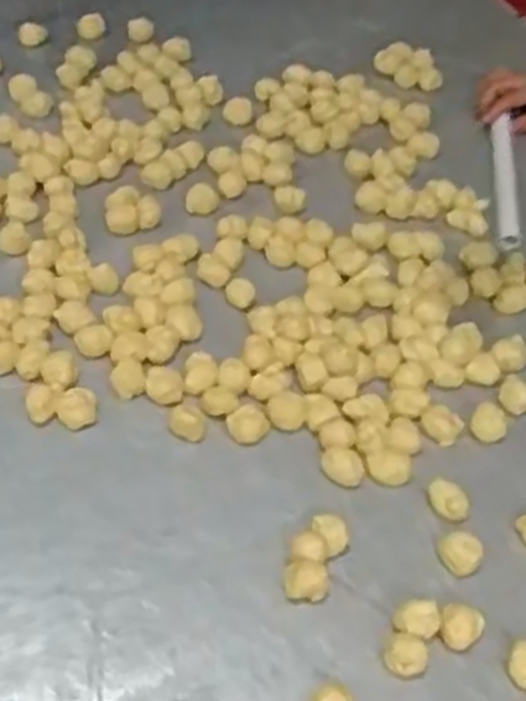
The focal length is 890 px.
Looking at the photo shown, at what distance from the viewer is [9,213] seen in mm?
877

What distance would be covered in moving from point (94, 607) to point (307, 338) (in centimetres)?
30.8

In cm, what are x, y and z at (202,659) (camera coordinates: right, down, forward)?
(-4.4, 22.0, 63.3)

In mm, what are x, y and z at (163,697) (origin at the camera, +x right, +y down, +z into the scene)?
(-69, 241, 614)

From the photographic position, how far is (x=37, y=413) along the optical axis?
28.92 inches

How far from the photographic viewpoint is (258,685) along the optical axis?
0.628m

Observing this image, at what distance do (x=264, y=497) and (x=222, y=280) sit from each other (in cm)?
23.9

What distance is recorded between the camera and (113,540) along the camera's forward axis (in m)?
0.690

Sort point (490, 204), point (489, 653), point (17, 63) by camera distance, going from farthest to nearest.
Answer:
point (17, 63) > point (490, 204) > point (489, 653)

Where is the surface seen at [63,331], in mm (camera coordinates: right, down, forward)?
(-182, -18, 799)

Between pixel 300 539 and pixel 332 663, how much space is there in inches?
3.62

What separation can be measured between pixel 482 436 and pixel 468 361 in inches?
3.20

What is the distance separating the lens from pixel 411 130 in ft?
3.434

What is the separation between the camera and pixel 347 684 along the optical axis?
2.078 feet

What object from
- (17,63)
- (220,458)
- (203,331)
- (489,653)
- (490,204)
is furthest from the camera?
(17,63)

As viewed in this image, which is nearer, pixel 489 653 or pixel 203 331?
pixel 489 653

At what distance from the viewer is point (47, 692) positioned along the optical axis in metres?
0.600

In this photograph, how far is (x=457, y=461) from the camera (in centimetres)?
76.5

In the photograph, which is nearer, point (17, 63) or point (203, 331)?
point (203, 331)

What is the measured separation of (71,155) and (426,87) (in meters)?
0.472

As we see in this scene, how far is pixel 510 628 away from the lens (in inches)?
26.85

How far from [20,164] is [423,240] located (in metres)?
0.430
